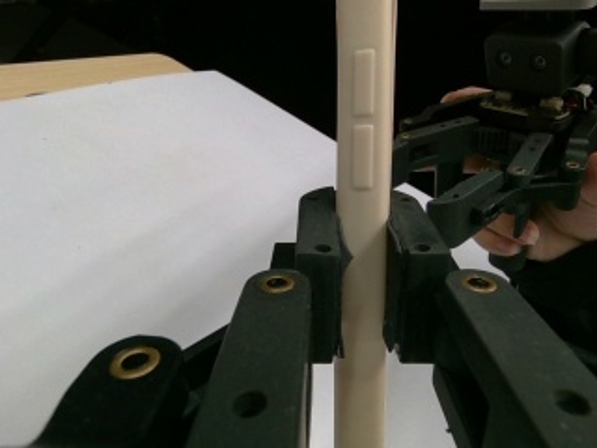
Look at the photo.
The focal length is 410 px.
(1) How much distance separates the camera from the thin case at (x=364, y=140)? Roughly is fine. Tell me briefly.
Solution: That's 9 cm.
(2) Quick one: how much further out is the spot at pixel (x=6, y=49) than the spot at pixel (x=19, y=301)? Roughly is fine. Tell me briefly.
Solution: It's 60 cm deeper.
(3) Between the thin case at (x=364, y=140) and the spot at pixel (x=124, y=200), what's the distance? Roughly is fine. Tell me briefly.
Solution: Approximately 29 cm.
(4) Estimate the real-world distance between the spot at pixel (x=6, y=49) and the spot at pixel (x=19, y=301). Roughly is fine. Tell me briefly.
Solution: About 83 cm apart.
(5) How far is the spot at pixel (x=124, y=200) beyond the spot at pixel (x=64, y=357) as seen from the camera? Roughly is fine. Tell me briefly.
Solution: The spot at pixel (x=124, y=200) is farther by 11 cm.
